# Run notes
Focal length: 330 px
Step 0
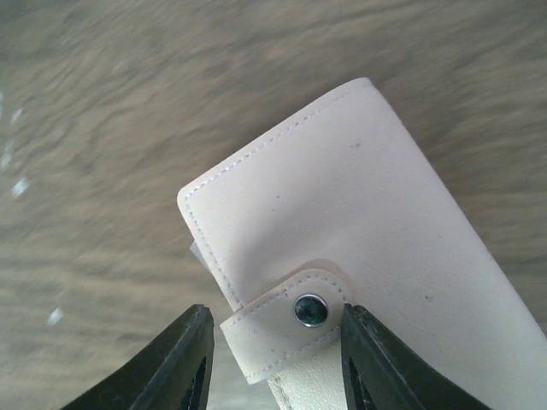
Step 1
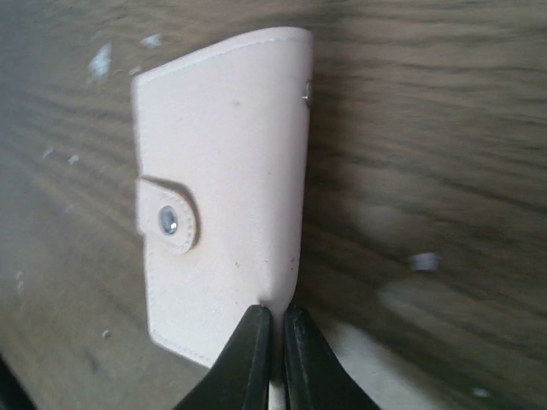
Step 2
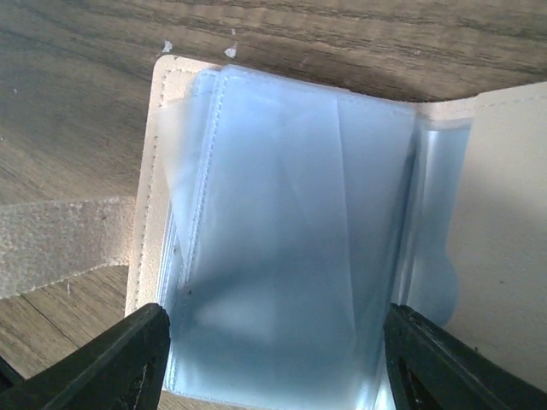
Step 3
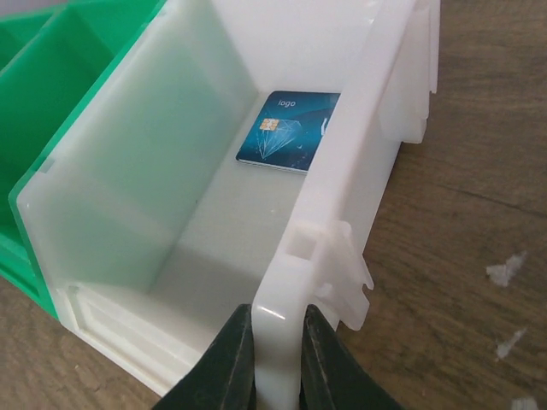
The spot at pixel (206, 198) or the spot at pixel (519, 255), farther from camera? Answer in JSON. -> {"result": "spot at pixel (206, 198)"}
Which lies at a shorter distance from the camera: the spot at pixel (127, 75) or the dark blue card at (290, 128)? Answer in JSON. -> {"result": "spot at pixel (127, 75)"}
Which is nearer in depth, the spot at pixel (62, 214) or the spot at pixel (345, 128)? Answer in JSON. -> {"result": "spot at pixel (345, 128)"}
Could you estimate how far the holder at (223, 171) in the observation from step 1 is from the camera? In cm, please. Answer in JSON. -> {"result_cm": 9.7}
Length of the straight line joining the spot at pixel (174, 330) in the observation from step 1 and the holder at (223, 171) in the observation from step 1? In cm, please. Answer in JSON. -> {"result_cm": 6.8}
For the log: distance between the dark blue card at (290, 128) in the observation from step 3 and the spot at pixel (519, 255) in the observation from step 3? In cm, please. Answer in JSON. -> {"result_cm": 12.2}
